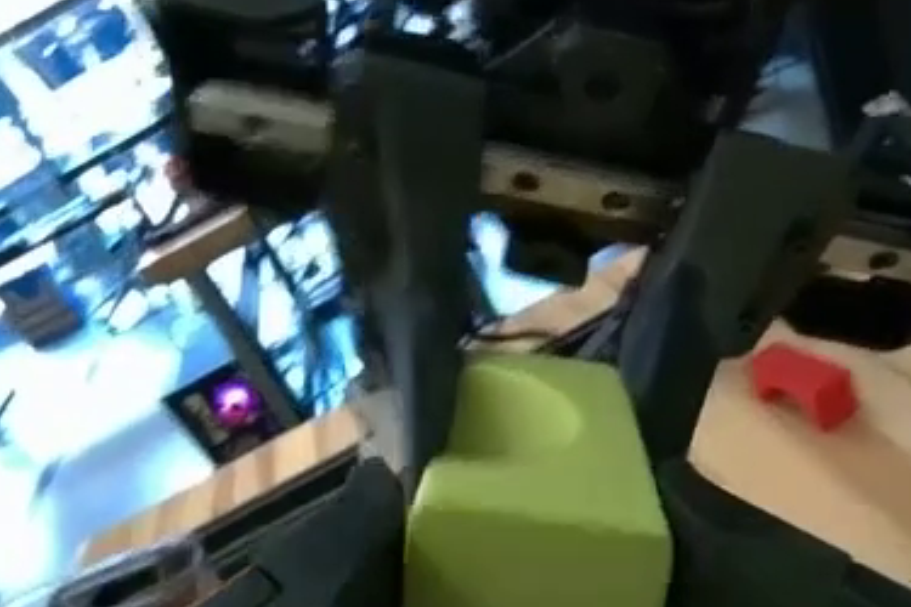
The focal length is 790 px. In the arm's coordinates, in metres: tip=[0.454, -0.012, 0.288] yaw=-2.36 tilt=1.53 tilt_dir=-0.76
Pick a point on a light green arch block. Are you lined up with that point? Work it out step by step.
Light green arch block: at (542, 528)
Going straight down, the gripper lands at: (522, 504)
Offset right in the picture ≈ 0.004 m
Offset up in the picture ≈ -0.020 m
Picture right, in the arm's axes = (cos(yaw), sin(yaw)) = (cos(-2.36), sin(-2.36)) = (-0.710, -0.704)
Picture up, in the arm's axes = (-sin(yaw), cos(yaw)) = (0.704, -0.710)
Move = offset right × picture right + offset up × picture up = 0.004 × (-0.710, -0.704) + (-0.020) × (0.704, -0.710) = (-0.017, 0.011) m
New position = tip + move = (0.454, -0.012) + (-0.017, 0.011) = (0.437, -0.001) m
Length of the move = √((-0.017)² + 0.011²) = 0.02025 m
Lined up (within 0.02 m)? 0.02025 ≥ 0.02, so no
